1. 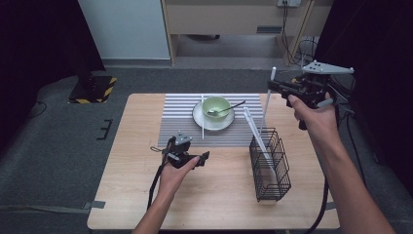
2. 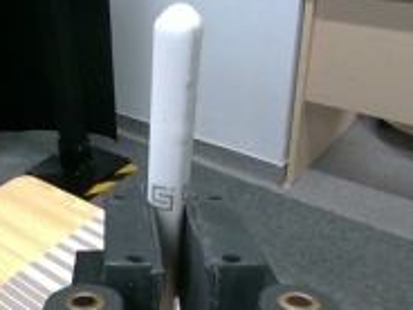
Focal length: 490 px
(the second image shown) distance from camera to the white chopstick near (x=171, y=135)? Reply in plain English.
It's roughly 0.09 m from the lens.
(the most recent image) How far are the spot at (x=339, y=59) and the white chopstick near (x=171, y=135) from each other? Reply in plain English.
I get 1.48 m.
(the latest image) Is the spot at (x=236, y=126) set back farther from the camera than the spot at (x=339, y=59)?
Yes
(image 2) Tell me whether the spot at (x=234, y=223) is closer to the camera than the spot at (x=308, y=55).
Yes
